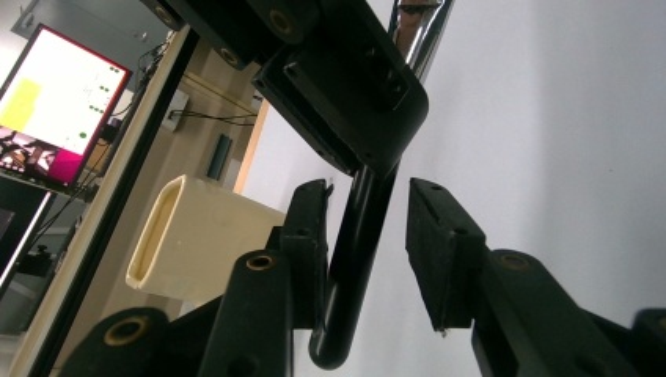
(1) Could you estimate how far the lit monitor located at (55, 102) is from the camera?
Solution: 144.3 cm
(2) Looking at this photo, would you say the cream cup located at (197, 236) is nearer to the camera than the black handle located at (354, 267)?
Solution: no
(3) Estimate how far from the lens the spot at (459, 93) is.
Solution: 21.9 cm
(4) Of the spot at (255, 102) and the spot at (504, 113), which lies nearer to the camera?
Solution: the spot at (504, 113)
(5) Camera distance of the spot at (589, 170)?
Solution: 14.4 cm
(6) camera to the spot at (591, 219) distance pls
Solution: 13.7 cm
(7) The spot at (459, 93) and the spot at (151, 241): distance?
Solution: 25.7 cm
